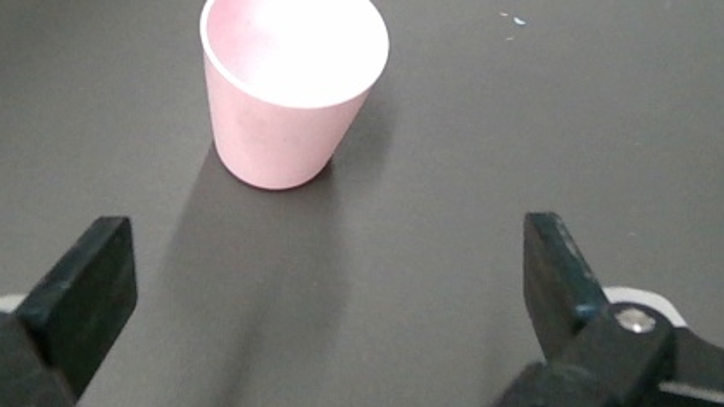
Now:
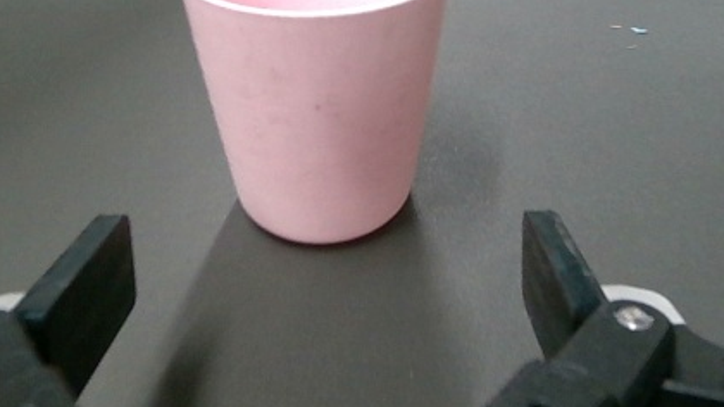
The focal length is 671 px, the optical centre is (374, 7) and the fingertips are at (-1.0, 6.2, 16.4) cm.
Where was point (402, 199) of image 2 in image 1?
[325, 163]
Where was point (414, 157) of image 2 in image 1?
[338, 144]
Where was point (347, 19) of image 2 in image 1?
[314, 110]
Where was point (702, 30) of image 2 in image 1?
[565, 30]
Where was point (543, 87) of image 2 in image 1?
[436, 69]
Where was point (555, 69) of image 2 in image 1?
[449, 53]
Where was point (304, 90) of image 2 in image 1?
[279, 131]
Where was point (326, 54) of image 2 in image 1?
[298, 120]
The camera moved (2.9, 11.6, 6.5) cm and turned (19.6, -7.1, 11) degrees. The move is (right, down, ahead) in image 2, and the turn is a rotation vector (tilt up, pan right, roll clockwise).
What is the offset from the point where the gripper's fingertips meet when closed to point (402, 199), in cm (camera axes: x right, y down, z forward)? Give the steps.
Same point in image 1: (325, 163)
Lens distortion: small
Without the rotation = (325, 163) rotated by (-19.6, 7.1, -11) degrees = (468, 436)
Parallax in y = 436 − 199 = 237 px
Pixels from centre = 436 − 7 = 429 px
Depth = (focal length × move down − pixels from centre × move ahead) ÷ parallax = (671 × 11.6 − 429 × 6.5) ÷ 237 = (7783.6 − 2788.5) ÷ 237 = 4995.1 ÷ 237 = 21.1 cm
Right of the camera = (x − centre x) × depth ÷ focal length = (402 − 374) × 21.1 ÷ 671 = 0.9 cm
Down from the camera = (y − centre y) × depth ÷ focal length = (199 − 7) × 21.1 ÷ 671 = 6.0 cm
Offset = (right, down, depth) − fingertips = (0.9, 6.0, 21.1) − (-1.0, 6.2, 16.4) = (1.9, -0.2, 4.7) cm
If I closed now, would that point be between the fingertips? no
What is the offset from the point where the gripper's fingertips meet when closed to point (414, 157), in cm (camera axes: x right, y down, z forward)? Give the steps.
Same point in image 1: (338, 144)
Lens distortion: small
Without the rotation = (338, 144) rotated by (-19.6, 7.1, -11) degrees = (478, 409)
Parallax in y = 409 − 157 = 252 px
Pixels from centre = 409 − 7 = 402 px
Depth = (focal length × move down − pixels from centre × move ahead) ÷ parallax = (671 × 11.6 − 402 × 6.5) ÷ 252 = (7783.6 − 2613) ÷ 252 = 5170.6 ÷ 252 = 20.5 cm
Right of the camera = (x − centre x) × depth ÷ focal length = (414 − 374) × 20.5 ÷ 671 = 1.2 cm
Down from the camera = (y − centre y) × depth ÷ focal length = (157 − 7) × 20.5 ÷ 671 = 4.6 cm
Offset = (right, down, depth) − fingertips = (1.2, 4.6, 20.5) − (-1.0, 6.2, 16.4) = (2.2, -1.6, 4.1) cm
If I closed now, would that point be between the fingertips? no
